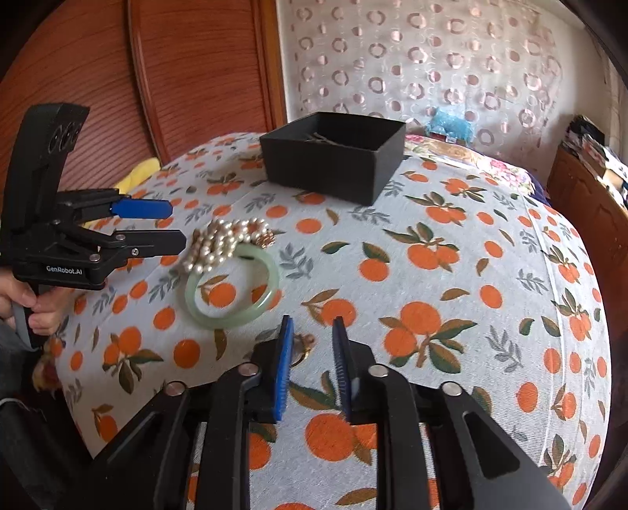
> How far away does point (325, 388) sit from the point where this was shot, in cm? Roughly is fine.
12
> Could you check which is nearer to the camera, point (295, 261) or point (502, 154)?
point (295, 261)
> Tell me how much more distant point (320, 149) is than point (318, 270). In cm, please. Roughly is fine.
3
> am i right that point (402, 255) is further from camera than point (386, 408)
yes
